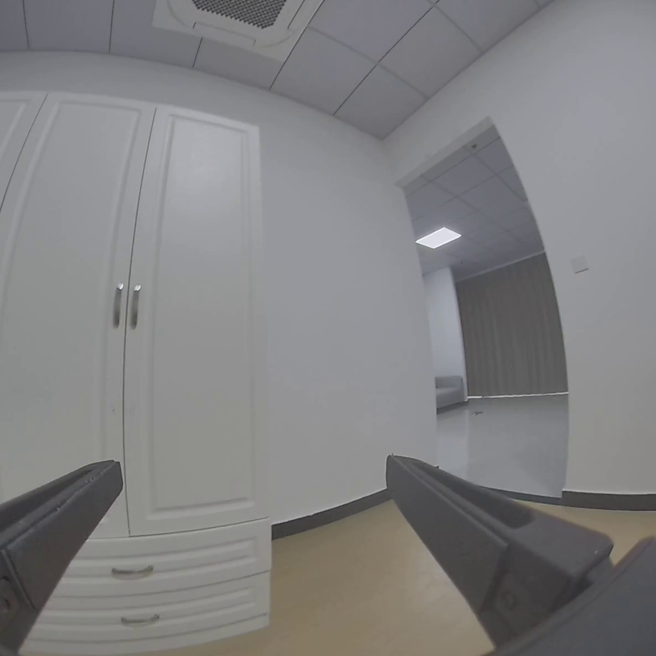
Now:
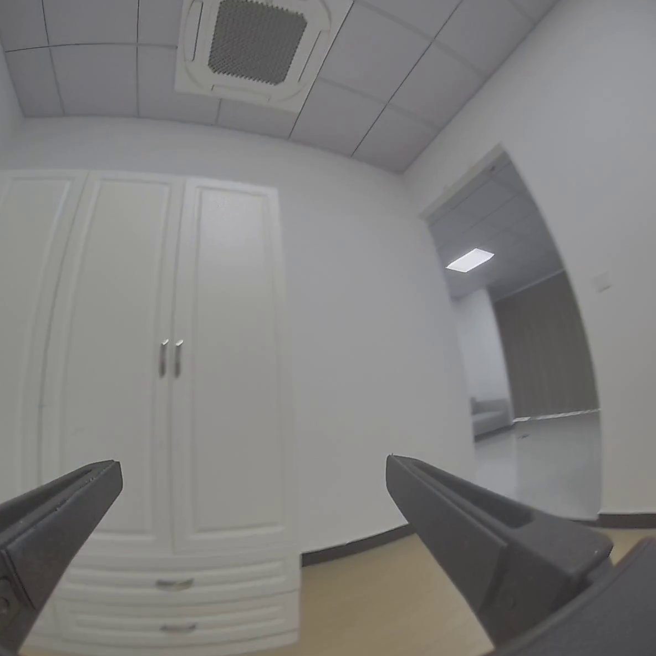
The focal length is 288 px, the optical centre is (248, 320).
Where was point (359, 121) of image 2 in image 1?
[346, 80]
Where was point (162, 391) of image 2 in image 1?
[116, 344]
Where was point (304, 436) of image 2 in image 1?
[272, 401]
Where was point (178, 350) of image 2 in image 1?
[136, 296]
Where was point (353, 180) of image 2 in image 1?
[334, 140]
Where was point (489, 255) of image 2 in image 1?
[456, 235]
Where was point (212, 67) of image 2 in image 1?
[196, 3]
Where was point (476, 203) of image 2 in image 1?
[454, 180]
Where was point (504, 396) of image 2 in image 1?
[460, 374]
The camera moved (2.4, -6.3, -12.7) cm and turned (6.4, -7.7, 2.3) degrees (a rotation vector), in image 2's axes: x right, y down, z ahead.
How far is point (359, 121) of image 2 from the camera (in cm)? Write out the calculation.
Match in image 1: (346, 80)
Lens distortion: too large to triangulate
Estimated depth: about 194.0 cm
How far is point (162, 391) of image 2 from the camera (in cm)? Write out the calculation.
Match in image 1: (116, 344)
Lens distortion: too large to triangulate
Estimated depth: about 83.8 cm
